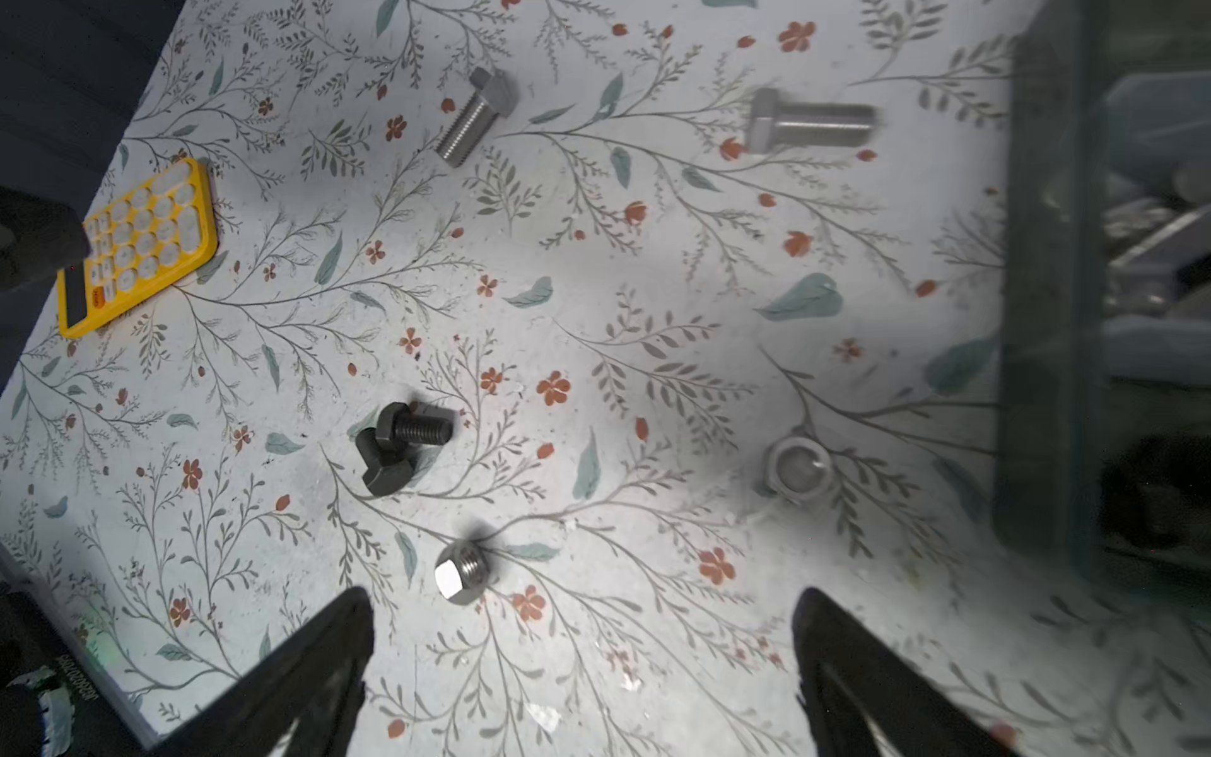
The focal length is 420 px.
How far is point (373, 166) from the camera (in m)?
0.275
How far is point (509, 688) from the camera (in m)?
0.197
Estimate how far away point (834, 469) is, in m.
0.173
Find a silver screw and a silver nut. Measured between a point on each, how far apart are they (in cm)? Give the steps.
Silver screw: at (826, 124), depth ≈ 18.2 cm
Silver nut: at (460, 574), depth ≈ 19.0 cm
Difference in the image plane ≈ 24.4 cm
Depth difference = 19.0 − 18.2 = 0.8 cm
Straight-line distance = √(difference in the image plane² + depth difference²) = √(24.4² + 0.8²) = 24.4 cm
